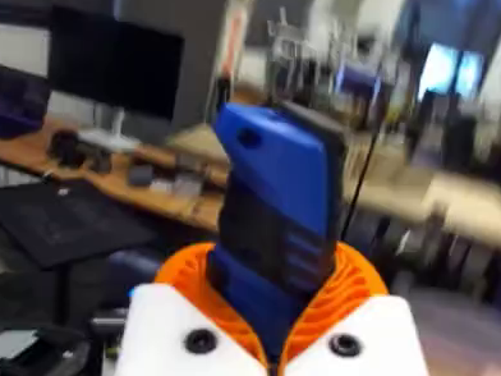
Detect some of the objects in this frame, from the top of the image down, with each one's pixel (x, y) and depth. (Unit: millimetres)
1. black computer monitor: [131, 67], 1756 mm
2. black headphones: [64, 146], 1651 mm

